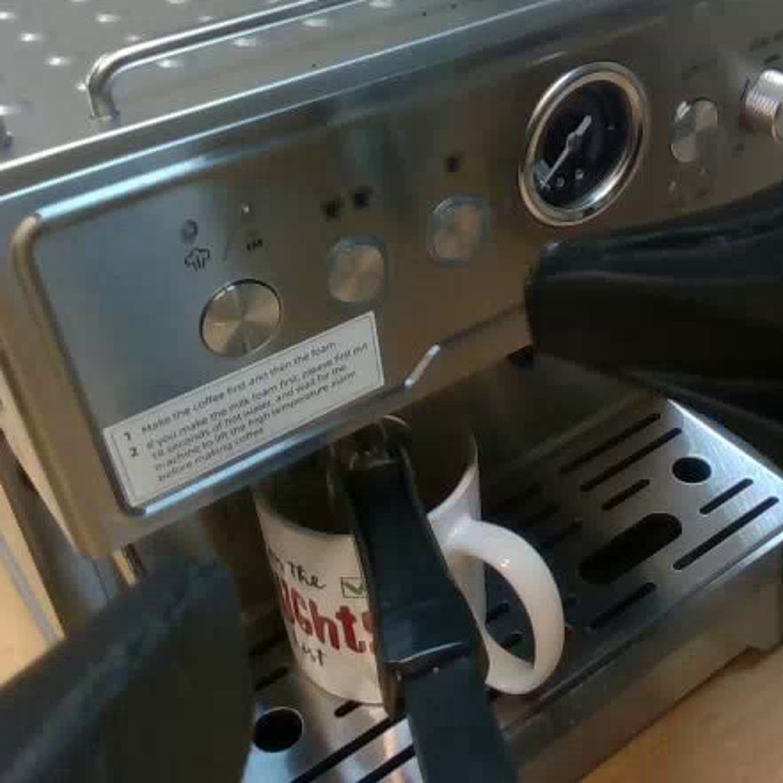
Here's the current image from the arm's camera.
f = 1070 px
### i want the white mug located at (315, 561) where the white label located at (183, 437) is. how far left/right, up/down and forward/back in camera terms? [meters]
0.006 to the left, 0.048 up, 0.116 back

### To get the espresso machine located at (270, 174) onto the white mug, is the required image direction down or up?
down

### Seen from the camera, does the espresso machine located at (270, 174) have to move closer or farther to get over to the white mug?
farther

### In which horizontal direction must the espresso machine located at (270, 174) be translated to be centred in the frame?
right

